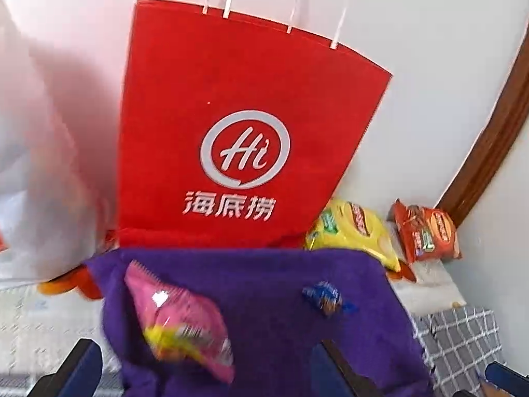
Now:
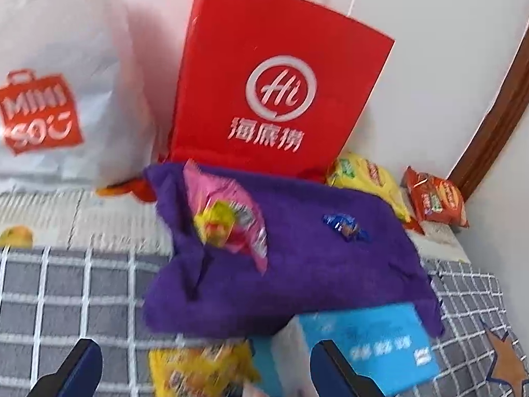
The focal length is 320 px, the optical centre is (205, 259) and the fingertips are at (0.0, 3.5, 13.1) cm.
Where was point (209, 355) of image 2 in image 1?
out of view
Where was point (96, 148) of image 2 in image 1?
[24, 251]
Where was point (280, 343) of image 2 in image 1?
out of view
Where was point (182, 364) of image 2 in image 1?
out of view
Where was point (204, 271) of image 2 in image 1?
[159, 395]
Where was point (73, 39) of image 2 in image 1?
out of view
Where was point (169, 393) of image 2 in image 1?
out of view
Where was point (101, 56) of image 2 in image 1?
[3, 152]
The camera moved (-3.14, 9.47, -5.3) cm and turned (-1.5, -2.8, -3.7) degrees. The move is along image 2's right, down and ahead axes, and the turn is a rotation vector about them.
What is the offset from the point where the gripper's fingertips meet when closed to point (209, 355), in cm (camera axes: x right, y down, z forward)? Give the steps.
In image 1: out of view, so can't triangulate
Estimated depth ≈ 21.6 cm
Right of the camera ≈ 0.2 cm
Down from the camera ≈ 6.7 cm
Offset = (right, down, depth) - fingertips = (0.2, 6.7, 21.6) - (0.0, 3.5, 13.1) = (0.2, 3.2, 8.5) cm
If I closed now, would that point be between the fingertips? no
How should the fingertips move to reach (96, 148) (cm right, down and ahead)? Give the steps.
In image 1: (24, 251)
Lens distortion: too large to triangulate
Estimated depth ≈ 31.5 cm
Right of the camera ≈ -11.7 cm
Down from the camera ≈ -12.0 cm
Offset = (right, down, depth) - fingertips = (-11.7, -12.0, 31.5) - (0.0, 3.5, 13.1) = (-11.7, -15.5, 18.4) cm
If I closed now, would that point be between the fingertips? no
